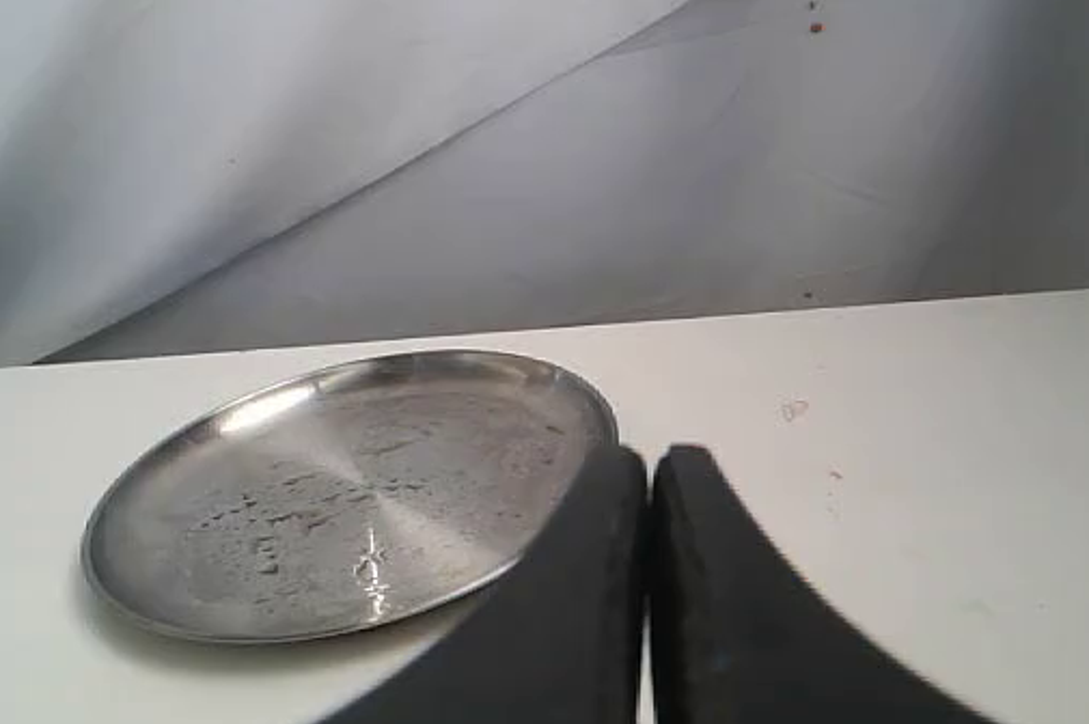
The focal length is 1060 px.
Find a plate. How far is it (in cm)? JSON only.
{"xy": [359, 485], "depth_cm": 55.7}
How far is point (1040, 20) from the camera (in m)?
0.862
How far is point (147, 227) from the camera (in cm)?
97.2
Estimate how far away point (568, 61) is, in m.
0.886
